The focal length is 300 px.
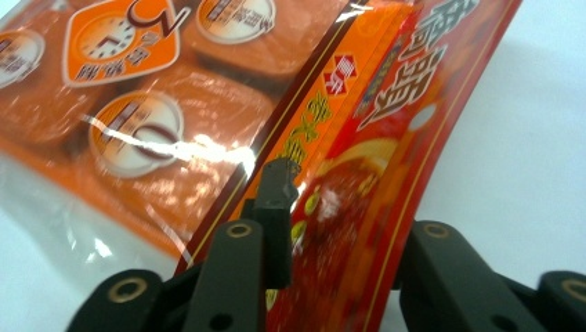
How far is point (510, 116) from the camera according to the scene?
0.124 meters

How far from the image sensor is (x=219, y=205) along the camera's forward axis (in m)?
0.100

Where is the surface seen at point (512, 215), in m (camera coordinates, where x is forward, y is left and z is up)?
(0.109, -0.080, -0.018)

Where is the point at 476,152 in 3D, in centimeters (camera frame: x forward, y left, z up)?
(12.0, -7.4, 0.5)

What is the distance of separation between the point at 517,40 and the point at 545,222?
8.5 centimetres

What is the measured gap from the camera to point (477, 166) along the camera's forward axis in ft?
0.385

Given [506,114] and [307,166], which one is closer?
[307,166]

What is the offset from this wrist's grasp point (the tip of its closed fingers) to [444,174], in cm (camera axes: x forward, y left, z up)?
(0.5, -5.1, 0.3)

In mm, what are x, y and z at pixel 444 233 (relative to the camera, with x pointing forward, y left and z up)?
(70, -35, -16)

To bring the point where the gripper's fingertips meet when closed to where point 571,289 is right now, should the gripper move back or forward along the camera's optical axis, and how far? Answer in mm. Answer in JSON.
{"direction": "back", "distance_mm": 56}

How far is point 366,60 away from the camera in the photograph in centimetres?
11.0

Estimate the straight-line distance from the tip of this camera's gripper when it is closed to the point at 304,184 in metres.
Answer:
0.020

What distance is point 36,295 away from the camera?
11.8 cm

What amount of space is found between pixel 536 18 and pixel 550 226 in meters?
0.101

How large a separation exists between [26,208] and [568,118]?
0.234 metres

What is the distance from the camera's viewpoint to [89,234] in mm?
125

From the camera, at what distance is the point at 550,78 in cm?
12.8

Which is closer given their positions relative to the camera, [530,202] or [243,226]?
[243,226]

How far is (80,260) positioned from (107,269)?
13 millimetres

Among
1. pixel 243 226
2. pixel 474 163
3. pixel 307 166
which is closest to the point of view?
pixel 243 226

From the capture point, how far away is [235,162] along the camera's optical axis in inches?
4.60

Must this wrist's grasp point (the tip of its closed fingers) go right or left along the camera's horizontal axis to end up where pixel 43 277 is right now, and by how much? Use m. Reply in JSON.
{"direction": "left", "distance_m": 0.110}

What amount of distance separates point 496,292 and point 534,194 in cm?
8.1

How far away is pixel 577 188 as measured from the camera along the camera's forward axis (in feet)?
0.361

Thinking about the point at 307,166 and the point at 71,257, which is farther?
the point at 71,257

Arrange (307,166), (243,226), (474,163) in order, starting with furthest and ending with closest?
(474,163), (307,166), (243,226)

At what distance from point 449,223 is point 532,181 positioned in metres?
0.036
